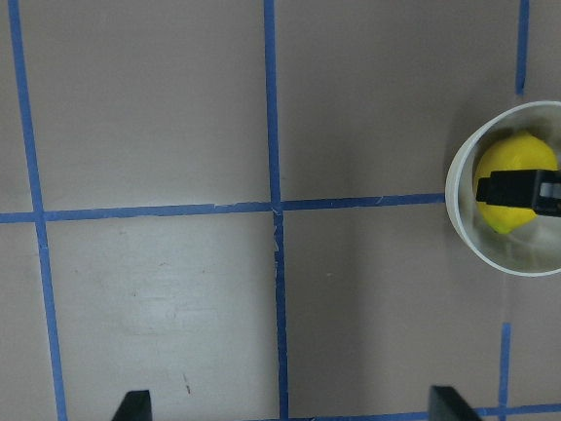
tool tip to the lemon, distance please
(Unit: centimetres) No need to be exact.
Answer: 35 centimeters, roughly.
